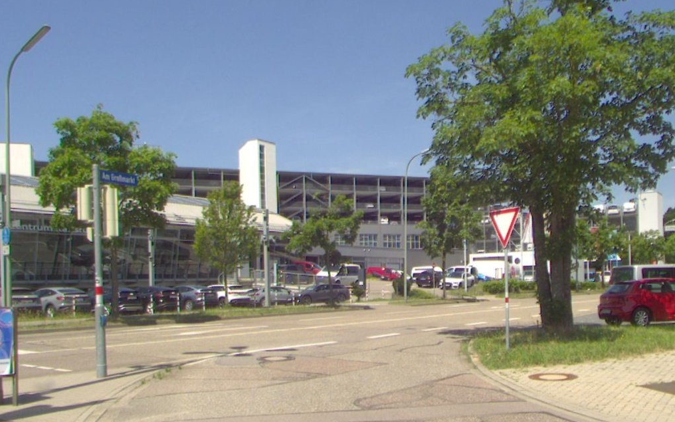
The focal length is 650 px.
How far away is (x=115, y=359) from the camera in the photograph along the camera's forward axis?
13832mm

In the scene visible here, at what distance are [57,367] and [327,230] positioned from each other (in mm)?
22253

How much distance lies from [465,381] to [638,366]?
3.23 meters

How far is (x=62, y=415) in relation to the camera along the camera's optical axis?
26.0ft

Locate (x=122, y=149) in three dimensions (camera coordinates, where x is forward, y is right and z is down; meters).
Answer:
(26.24, -8.31, -2.24)

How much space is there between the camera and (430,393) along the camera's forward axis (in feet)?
30.3

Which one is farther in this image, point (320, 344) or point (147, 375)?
point (320, 344)

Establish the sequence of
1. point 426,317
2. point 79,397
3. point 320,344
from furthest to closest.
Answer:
point 426,317 > point 320,344 > point 79,397

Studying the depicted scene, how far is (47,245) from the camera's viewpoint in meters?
63.5

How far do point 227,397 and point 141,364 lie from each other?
4.68 m

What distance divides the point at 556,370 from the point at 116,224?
26.3 ft

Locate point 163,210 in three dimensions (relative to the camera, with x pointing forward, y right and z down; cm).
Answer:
(2750, -717, 2)

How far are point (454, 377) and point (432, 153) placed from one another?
27.1 ft

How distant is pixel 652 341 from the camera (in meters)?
13.2

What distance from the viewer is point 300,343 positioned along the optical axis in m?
17.3

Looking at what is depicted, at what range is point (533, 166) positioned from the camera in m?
13.8

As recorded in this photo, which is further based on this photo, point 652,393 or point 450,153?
point 450,153

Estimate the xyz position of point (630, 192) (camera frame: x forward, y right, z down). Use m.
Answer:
(15.31, 6.95, -0.43)

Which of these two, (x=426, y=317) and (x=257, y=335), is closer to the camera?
(x=257, y=335)

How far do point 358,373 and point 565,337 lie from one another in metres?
5.48

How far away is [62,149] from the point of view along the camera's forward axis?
26578 millimetres

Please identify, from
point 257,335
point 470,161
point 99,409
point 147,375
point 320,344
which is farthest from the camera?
point 257,335

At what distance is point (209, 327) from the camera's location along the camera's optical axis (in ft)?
76.0
